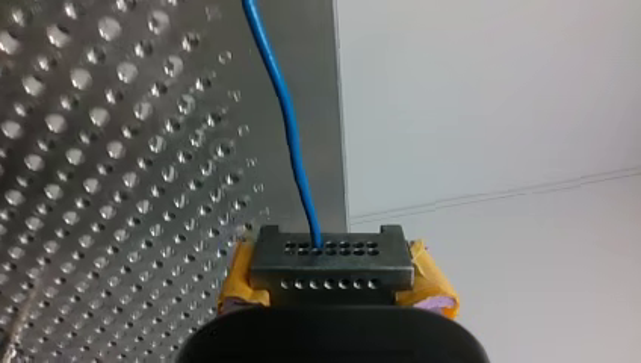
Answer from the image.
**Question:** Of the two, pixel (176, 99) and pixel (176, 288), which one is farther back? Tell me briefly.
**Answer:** It's pixel (176, 288).

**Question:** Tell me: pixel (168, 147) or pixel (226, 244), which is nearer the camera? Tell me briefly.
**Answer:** Pixel (168, 147) is nearer.

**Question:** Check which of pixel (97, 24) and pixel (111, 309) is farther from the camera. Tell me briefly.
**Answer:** Pixel (111, 309), it's more distant.

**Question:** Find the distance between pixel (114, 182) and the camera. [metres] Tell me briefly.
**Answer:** It's about 0.239 m away.

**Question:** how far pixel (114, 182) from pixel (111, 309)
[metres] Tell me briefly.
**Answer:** They're about 0.116 m apart.

